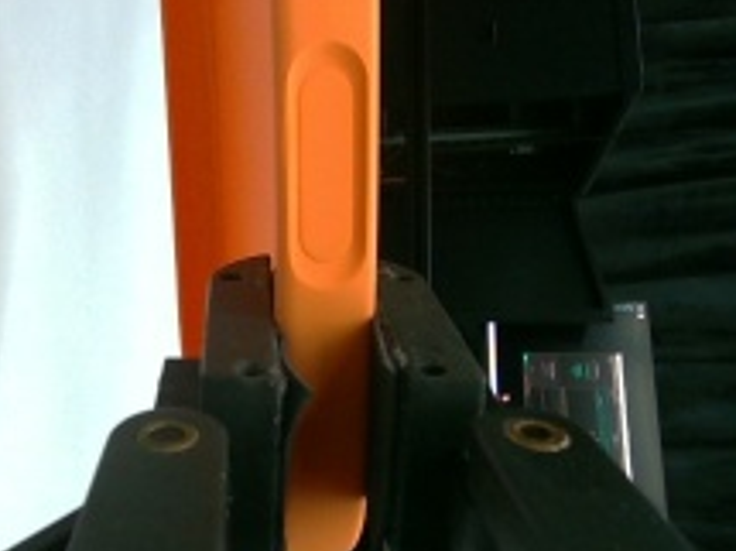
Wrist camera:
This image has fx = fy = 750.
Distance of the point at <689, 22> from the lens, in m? 2.43 meters
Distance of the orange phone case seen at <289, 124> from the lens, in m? 0.08 meters
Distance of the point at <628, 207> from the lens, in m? 2.33 meters
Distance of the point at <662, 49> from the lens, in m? 2.40 meters
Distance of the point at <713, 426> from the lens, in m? 2.27 meters
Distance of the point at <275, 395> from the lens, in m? 0.07 meters
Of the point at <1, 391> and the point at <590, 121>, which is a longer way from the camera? the point at <590, 121>
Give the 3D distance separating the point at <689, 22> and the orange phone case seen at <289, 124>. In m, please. 2.65 meters
